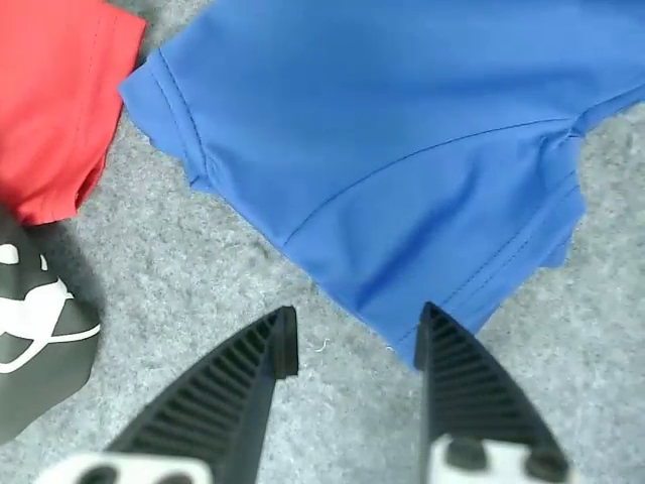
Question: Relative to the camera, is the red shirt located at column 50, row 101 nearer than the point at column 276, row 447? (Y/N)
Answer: Y.

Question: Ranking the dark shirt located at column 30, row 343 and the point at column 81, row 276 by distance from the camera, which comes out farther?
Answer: The point at column 81, row 276.

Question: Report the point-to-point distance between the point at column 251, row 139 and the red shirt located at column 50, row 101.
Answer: 9.2 centimeters.

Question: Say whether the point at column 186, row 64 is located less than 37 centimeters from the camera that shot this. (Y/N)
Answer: Y.

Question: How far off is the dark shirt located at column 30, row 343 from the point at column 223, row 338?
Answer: 8.5 centimeters.

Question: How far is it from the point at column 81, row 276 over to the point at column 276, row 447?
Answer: 13.7 centimeters.

